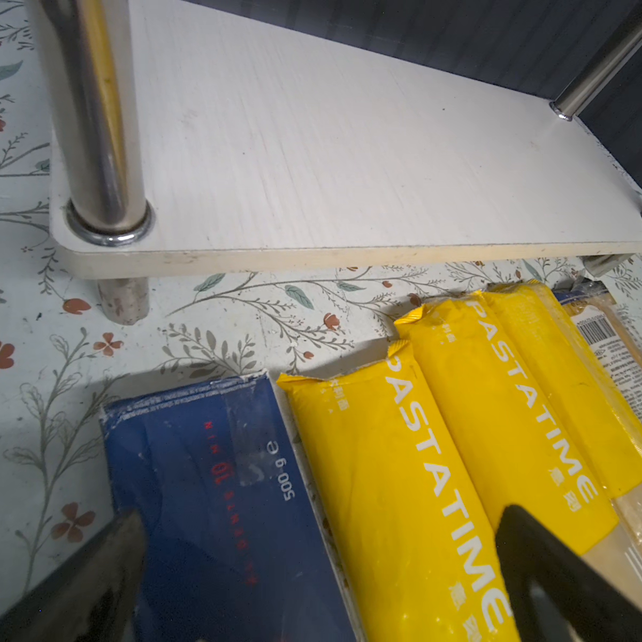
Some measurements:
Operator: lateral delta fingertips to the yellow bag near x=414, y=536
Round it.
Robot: right: 4 cm
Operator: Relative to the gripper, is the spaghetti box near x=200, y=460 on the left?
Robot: yep
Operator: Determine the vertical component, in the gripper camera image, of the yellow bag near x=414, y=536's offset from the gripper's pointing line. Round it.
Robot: down: 7 cm
